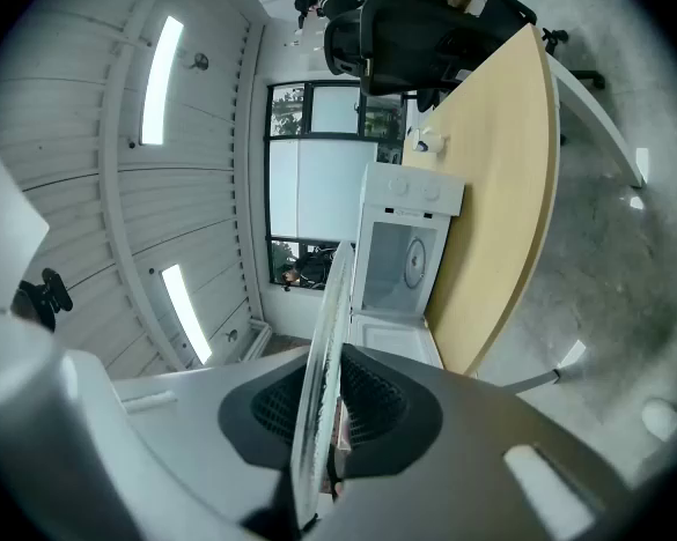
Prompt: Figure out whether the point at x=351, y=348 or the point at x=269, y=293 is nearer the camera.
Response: the point at x=351, y=348

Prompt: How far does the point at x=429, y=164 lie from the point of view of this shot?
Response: about 54 centimetres

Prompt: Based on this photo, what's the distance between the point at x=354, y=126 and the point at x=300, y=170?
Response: about 101 centimetres

